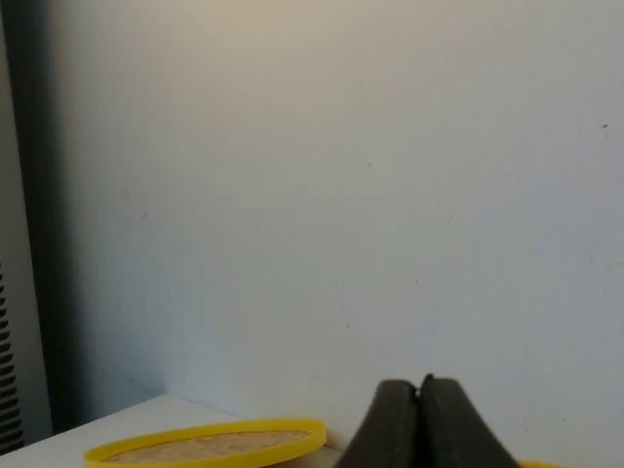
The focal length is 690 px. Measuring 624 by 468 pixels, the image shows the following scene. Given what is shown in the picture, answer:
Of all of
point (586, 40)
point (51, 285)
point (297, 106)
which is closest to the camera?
point (586, 40)

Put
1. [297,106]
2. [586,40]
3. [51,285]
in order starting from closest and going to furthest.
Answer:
[586,40], [297,106], [51,285]

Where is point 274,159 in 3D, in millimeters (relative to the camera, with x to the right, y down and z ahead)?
(-40, -81, 767)

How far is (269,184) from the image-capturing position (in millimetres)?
779

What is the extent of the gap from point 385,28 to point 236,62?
19.7cm

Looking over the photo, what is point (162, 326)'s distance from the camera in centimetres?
95.9

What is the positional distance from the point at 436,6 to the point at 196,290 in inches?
18.62

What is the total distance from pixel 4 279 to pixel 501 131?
2.451 feet

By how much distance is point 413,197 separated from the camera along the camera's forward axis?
661mm

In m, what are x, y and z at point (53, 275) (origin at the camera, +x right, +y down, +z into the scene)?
(-0.391, 0.063, 1.105)

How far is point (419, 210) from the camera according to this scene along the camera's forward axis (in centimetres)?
66.1

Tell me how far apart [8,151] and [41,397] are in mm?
367

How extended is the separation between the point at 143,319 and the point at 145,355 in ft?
0.180

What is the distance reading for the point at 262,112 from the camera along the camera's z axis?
0.764m

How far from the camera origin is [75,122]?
3.229 feet

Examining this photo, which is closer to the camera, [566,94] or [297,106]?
[566,94]

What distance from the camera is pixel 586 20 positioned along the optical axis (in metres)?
0.528

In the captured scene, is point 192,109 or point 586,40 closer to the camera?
point 586,40

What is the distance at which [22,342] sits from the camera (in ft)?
3.459

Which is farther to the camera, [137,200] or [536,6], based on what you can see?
[137,200]

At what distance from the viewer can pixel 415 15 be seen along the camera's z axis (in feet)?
2.045

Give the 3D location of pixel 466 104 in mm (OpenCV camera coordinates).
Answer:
(137, -115, 607)

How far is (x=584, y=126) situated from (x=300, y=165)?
0.306 meters
